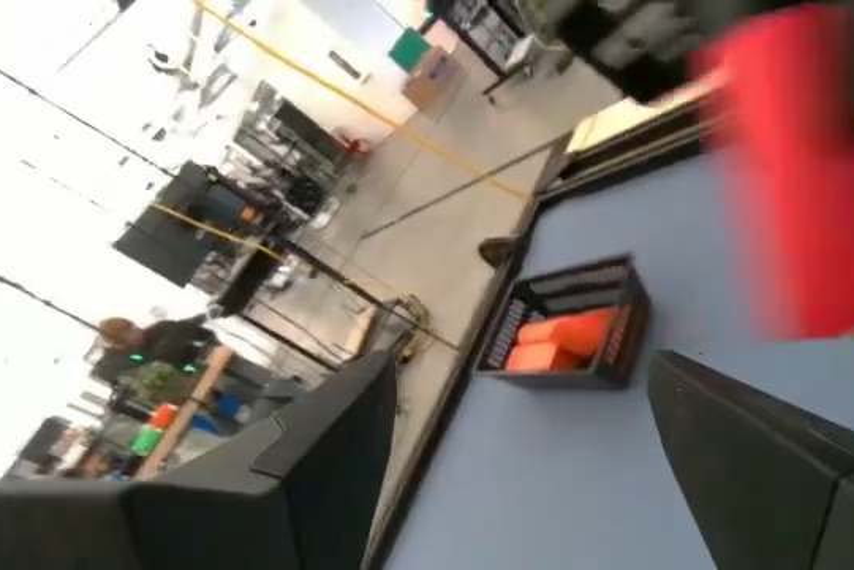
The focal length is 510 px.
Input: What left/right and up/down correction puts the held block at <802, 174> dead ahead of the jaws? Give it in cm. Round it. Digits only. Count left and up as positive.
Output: -6, 4
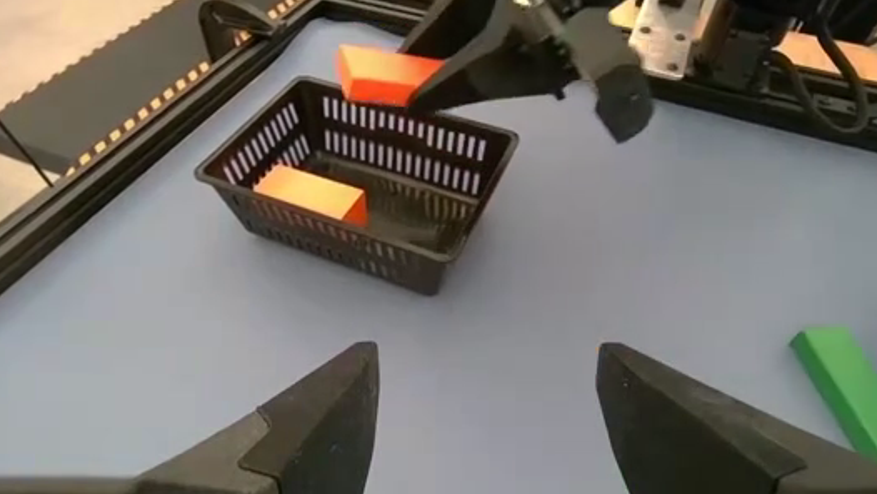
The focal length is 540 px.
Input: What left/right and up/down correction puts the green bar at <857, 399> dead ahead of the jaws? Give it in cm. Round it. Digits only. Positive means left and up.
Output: -20, -9
